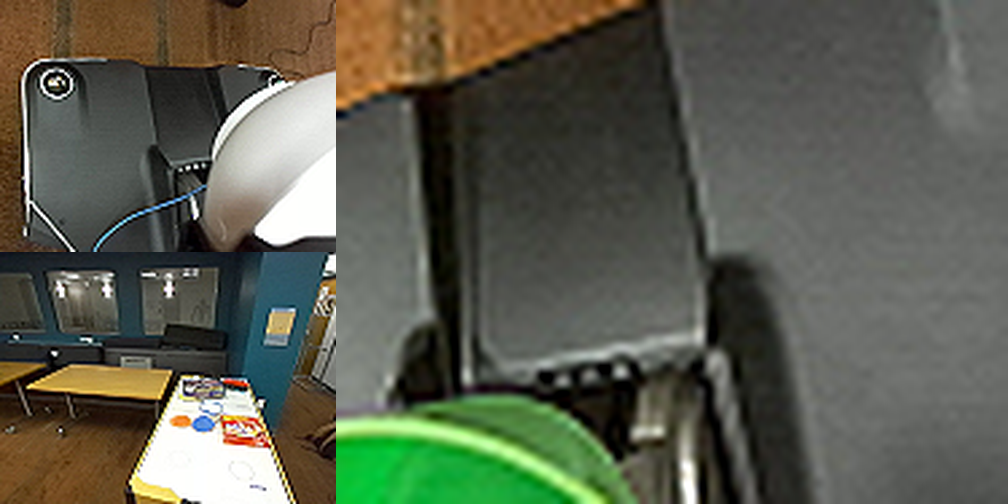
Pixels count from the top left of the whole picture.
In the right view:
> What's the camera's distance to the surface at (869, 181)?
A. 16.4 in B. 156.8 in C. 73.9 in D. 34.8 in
A
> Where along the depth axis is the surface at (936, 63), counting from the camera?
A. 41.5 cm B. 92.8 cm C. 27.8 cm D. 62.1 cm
A
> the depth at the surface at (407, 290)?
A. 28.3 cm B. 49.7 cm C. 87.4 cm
B
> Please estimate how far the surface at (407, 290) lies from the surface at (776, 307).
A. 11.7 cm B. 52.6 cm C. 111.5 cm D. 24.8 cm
D
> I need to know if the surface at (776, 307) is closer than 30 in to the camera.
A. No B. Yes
B
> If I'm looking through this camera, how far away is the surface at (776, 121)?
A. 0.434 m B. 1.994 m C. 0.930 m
A
